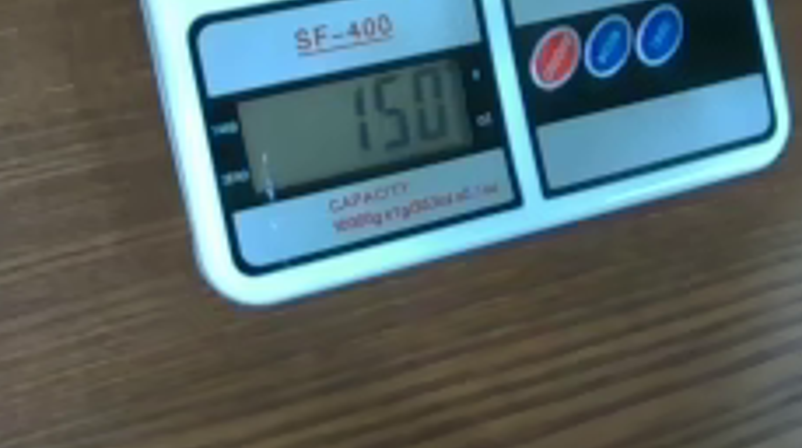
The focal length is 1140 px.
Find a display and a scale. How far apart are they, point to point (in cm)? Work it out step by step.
Display: at (334, 131), depth ≈ 24.6 cm
Scale: at (467, 61), depth ≈ 25.7 cm
Difference across the image ≈ 3.3 cm
Depth difference = 25.7 - 24.6 = 1.1 cm
Straight-line distance = √(difference across the image² + depth difference²) = √(3.3² + 1.1²) = 3.5 cm
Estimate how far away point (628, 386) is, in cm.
27.5
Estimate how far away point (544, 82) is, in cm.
26.3
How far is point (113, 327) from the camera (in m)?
0.243
